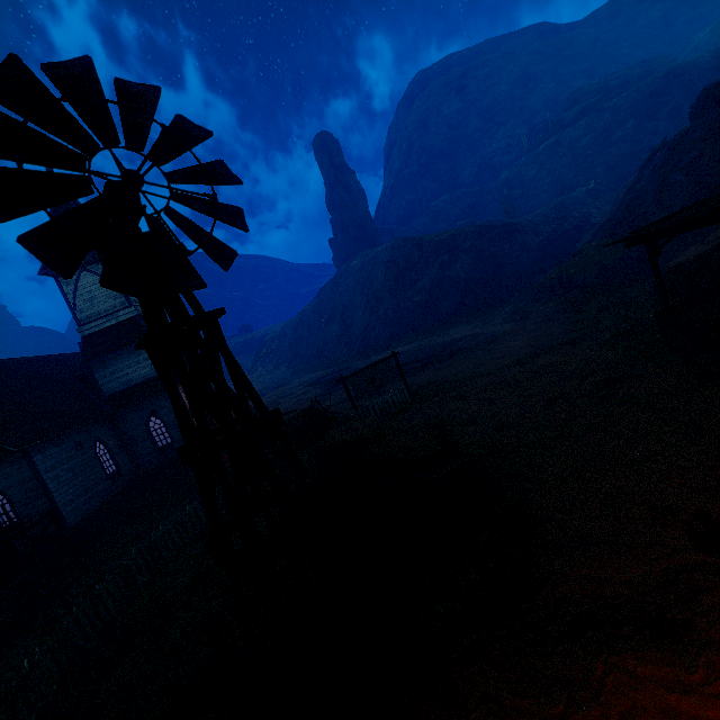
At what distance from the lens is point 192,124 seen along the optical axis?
4.90 meters

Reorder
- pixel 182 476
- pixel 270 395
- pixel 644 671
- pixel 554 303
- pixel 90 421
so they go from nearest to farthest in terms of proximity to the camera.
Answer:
1. pixel 644 671
2. pixel 90 421
3. pixel 182 476
4. pixel 554 303
5. pixel 270 395

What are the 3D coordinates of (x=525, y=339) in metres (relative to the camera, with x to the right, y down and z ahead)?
(8.90, -1.12, 19.31)

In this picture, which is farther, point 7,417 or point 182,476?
point 182,476

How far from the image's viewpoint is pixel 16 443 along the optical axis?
14.2m

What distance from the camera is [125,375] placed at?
20750 mm

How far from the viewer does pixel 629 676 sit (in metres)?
3.78

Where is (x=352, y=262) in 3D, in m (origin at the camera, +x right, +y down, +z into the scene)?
(-1.33, -17.72, 65.56)

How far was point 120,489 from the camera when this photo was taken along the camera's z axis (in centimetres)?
1900

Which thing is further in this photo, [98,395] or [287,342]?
[287,342]

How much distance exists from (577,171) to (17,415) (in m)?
70.6

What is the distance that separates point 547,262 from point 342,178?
51.6 metres

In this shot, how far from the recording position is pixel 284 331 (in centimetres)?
7356

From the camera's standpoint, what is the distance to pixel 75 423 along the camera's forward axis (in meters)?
17.5

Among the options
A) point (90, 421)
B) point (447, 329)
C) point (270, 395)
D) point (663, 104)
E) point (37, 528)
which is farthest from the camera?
point (663, 104)

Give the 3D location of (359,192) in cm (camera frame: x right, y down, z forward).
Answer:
(-12, -3596, 7750)

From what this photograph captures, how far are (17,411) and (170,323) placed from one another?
724 inches

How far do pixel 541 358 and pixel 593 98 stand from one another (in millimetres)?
69365

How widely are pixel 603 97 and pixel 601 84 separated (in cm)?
377

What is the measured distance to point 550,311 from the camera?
23.7 m

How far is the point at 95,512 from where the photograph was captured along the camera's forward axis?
55.3 feet

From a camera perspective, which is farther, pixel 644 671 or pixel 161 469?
pixel 161 469

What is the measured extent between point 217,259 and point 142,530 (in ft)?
47.2
